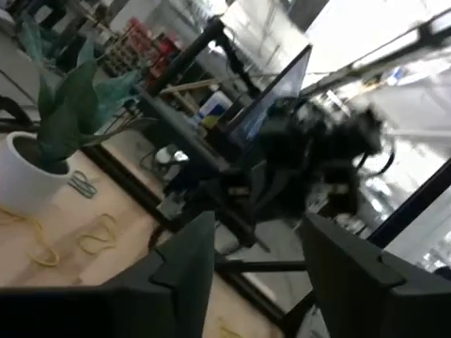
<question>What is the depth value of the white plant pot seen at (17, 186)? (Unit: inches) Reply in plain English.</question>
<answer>Measured from the camera, the white plant pot seen at (17, 186) is 15.3 inches away.</answer>
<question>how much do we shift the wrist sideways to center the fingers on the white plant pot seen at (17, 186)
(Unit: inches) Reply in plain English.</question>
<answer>The arm's lateral step to align the jaws with the white plant pot seen at (17, 186) is 11.3 inches to the left.</answer>
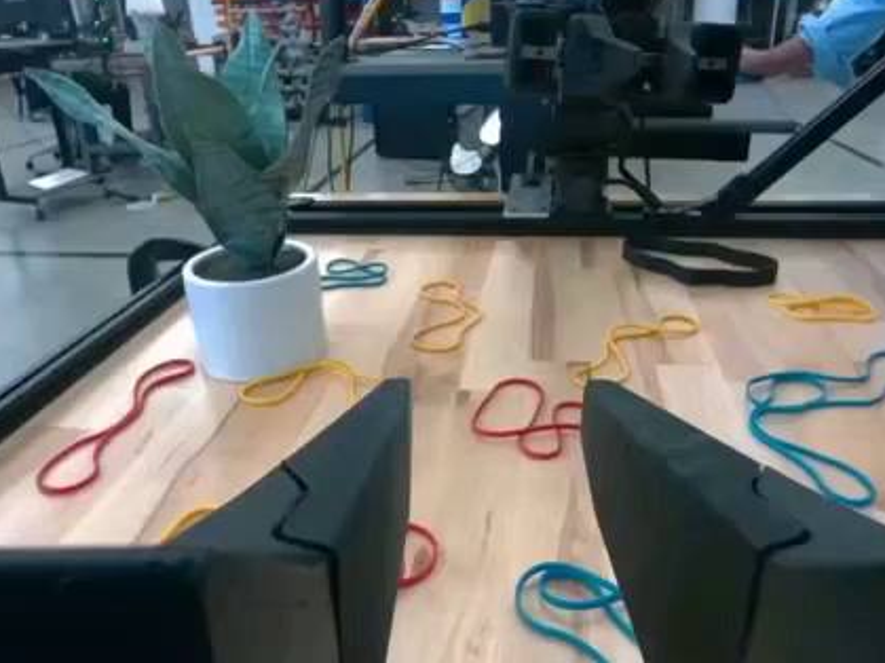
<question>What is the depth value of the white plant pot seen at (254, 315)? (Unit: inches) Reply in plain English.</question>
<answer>Measured from the camera, the white plant pot seen at (254, 315) is 18.4 inches away.</answer>
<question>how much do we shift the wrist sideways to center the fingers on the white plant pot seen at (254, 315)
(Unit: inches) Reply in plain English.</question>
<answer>The arm's lateral step to align the jaws with the white plant pot seen at (254, 315) is 5.3 inches to the left.</answer>
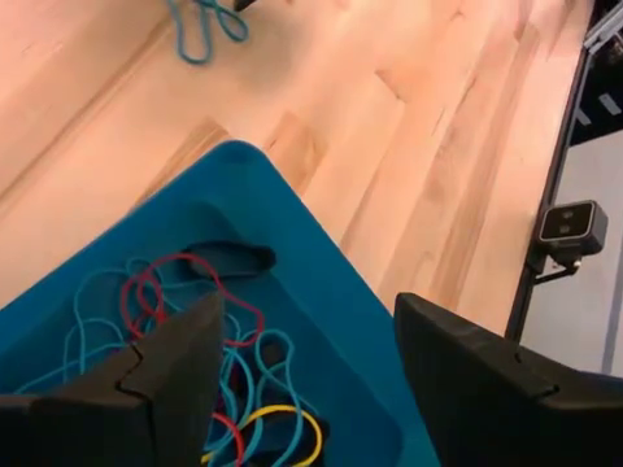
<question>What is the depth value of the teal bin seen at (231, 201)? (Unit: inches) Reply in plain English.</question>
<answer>Measured from the camera, the teal bin seen at (231, 201) is 10.3 inches away.</answer>
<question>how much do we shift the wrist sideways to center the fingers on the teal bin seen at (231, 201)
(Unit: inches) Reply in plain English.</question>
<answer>The arm's lateral step to align the jaws with the teal bin seen at (231, 201) is 1.4 inches to the left.</answer>
